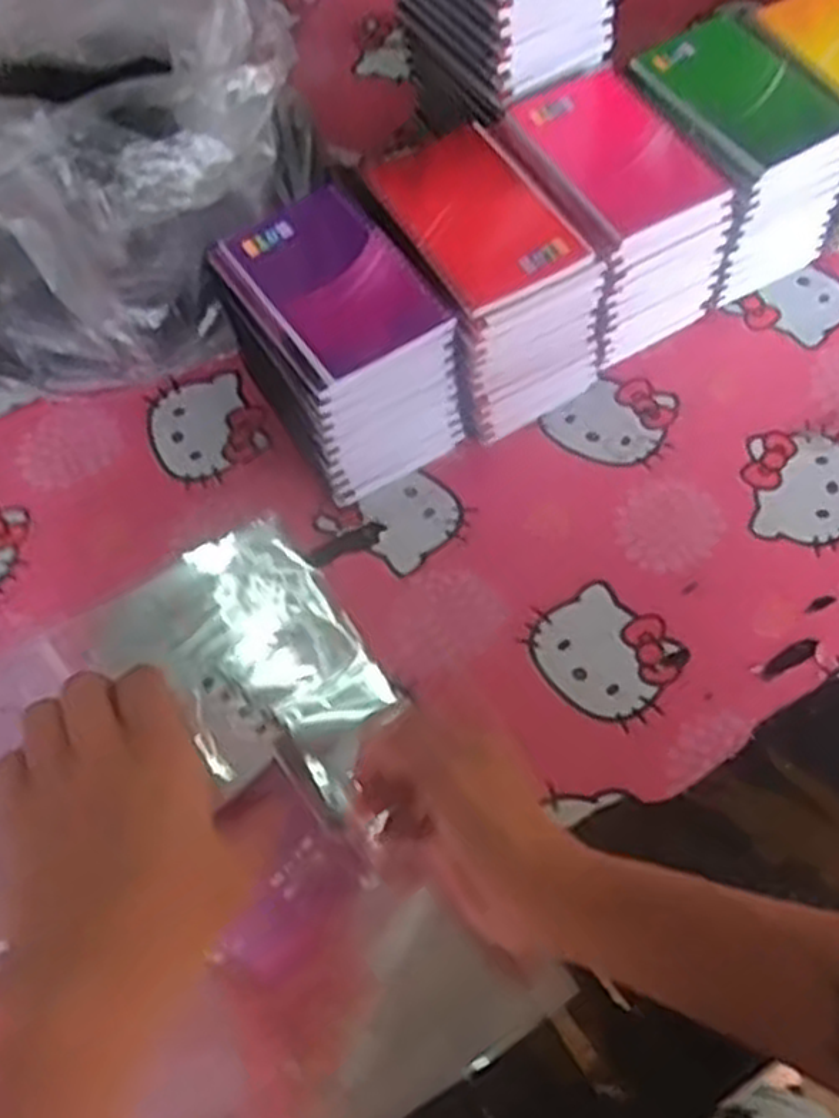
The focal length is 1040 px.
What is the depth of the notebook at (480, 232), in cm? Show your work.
Edges: (423, 145), (535, 290)
Physical size ≈ 10.6 cm
Size in pixels = √((535 − 423)² + (290 − 145)²) = 183 px
Depth = focal length × physical size ÷ size in pixels = 1040 × 10.6 ÷ 183 = 60.2 cm
